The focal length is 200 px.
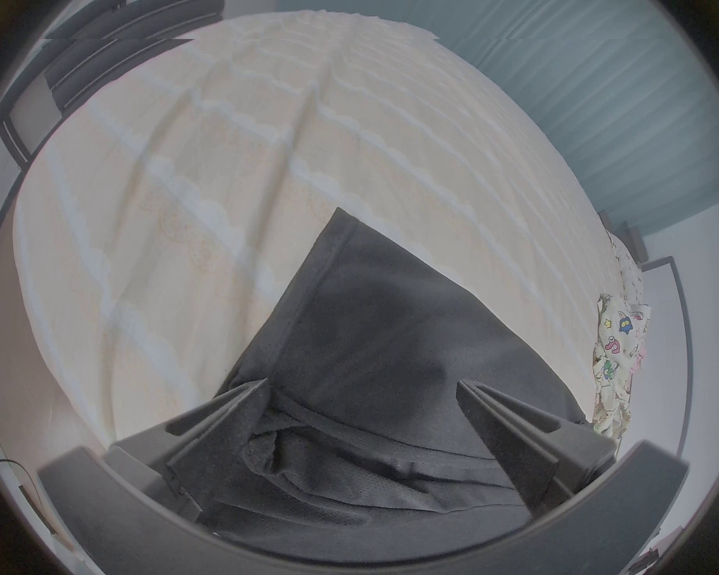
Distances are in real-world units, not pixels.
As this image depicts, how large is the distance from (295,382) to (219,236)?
3.58 inches

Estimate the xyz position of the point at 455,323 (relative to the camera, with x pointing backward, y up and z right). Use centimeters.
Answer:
(-12.8, -2.4, 6.5)

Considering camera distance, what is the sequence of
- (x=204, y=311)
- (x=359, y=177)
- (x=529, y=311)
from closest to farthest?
(x=204, y=311)
(x=359, y=177)
(x=529, y=311)

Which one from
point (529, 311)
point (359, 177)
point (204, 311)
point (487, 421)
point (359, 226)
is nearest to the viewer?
point (487, 421)

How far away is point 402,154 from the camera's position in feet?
0.538

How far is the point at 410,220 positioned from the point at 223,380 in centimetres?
15.9

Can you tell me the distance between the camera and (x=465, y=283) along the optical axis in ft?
0.498

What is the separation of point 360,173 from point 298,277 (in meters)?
0.096

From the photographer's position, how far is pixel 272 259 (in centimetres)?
10.9

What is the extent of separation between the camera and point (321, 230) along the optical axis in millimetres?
123

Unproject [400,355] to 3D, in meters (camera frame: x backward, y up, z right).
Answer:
(-0.113, -0.040, 0.024)

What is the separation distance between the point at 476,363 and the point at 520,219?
0.206 metres

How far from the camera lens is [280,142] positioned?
0.125 meters

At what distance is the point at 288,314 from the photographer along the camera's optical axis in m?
0.101

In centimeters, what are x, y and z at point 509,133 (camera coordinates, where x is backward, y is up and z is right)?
(-31.3, 34.3, 33.3)

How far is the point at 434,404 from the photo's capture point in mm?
114

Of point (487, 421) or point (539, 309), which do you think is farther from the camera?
point (539, 309)

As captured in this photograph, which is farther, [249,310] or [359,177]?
[359,177]

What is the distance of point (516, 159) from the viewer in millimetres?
272

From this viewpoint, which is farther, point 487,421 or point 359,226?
point 359,226

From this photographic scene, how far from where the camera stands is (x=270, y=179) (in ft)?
0.381

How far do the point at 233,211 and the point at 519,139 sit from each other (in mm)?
596

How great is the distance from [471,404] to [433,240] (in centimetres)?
11.7
